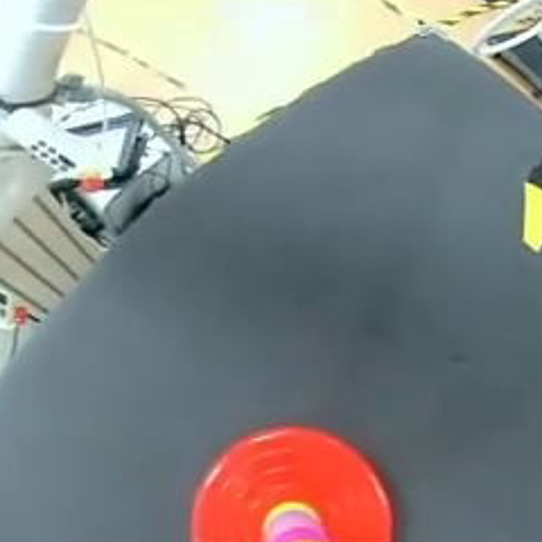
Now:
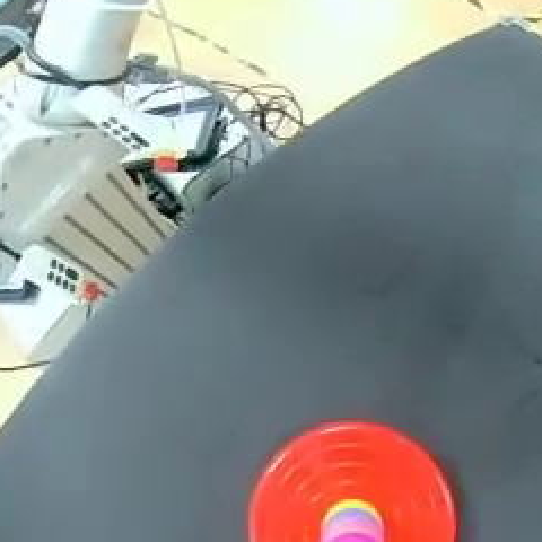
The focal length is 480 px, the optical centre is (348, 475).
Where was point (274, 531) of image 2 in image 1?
[218, 539]
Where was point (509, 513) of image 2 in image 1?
[440, 505]
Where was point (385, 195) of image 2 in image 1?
[306, 208]
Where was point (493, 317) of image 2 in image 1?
[413, 320]
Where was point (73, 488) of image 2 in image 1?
[19, 514]
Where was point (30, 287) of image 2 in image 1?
out of view
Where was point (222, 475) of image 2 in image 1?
[163, 489]
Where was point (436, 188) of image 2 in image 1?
[356, 200]
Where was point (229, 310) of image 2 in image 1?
[160, 328]
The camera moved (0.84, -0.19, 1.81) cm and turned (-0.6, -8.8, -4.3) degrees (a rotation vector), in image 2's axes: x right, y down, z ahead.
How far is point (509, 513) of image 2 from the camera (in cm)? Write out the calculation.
Match in image 1: (440, 505)
Lens distortion: too large to triangulate
Depth by eye ≈ 39.9 cm
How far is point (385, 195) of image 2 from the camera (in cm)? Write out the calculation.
Match in image 1: (306, 208)
Lens distortion: too large to triangulate
Depth by eye ≈ 38.4 cm
